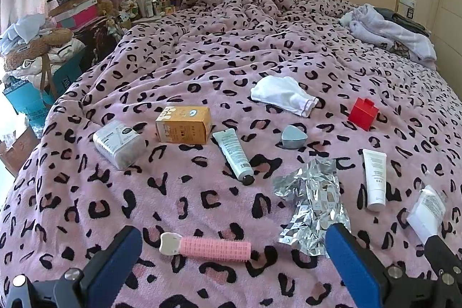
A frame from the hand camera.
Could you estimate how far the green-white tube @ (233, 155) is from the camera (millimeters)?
325 millimeters

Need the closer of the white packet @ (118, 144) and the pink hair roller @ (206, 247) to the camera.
the pink hair roller

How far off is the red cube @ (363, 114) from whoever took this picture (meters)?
0.366 meters

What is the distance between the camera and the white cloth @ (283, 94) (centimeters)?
39.0 centimeters

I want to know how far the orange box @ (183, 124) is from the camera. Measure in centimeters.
33.1 centimeters

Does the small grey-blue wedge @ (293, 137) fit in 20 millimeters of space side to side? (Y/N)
N

